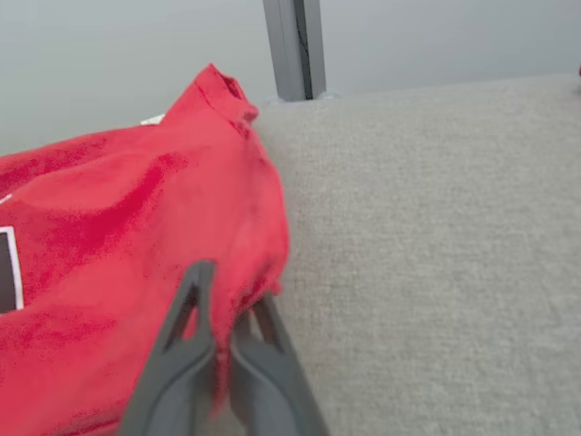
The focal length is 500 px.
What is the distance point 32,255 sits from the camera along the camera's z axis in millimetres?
206

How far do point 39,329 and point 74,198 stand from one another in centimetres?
7.3

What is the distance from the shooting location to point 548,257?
0.646 feet

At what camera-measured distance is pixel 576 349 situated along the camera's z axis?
16.3 centimetres

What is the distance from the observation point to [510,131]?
0.285 metres

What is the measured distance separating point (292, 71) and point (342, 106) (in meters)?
0.327

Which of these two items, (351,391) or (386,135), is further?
(386,135)

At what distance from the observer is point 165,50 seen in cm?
65.7

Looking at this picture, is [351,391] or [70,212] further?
[70,212]

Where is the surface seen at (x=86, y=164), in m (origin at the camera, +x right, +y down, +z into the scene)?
(-0.104, -0.028, 0.243)

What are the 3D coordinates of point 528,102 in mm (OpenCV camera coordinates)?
(141, -69, 318)

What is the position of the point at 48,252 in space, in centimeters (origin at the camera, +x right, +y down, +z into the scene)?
(-10.8, 1.5, 20.9)

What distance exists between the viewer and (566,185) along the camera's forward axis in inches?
9.22

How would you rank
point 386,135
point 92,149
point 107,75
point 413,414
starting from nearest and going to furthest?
point 413,414 → point 92,149 → point 386,135 → point 107,75

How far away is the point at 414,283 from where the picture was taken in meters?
0.192

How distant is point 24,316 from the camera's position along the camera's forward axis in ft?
0.572

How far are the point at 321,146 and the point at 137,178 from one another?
116 millimetres

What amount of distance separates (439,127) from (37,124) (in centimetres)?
66.6

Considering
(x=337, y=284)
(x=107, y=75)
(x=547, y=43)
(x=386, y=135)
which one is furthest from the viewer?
(x=107, y=75)

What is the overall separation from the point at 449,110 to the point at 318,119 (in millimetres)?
81

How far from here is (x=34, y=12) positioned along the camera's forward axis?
64.0 centimetres

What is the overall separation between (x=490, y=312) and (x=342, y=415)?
6.5 centimetres

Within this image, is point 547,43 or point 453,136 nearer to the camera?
point 453,136
